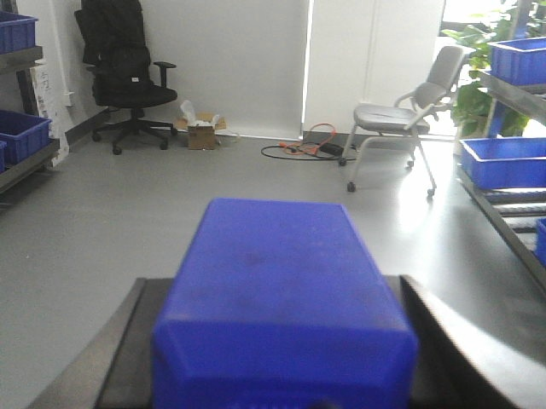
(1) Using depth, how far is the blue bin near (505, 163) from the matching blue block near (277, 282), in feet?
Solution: 6.8 feet
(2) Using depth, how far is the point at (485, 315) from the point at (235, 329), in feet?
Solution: 5.9 feet
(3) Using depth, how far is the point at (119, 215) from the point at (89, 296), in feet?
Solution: 2.1 feet
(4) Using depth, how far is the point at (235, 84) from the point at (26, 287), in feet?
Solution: 6.6 feet
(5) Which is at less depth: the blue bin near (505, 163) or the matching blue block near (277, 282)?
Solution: the matching blue block
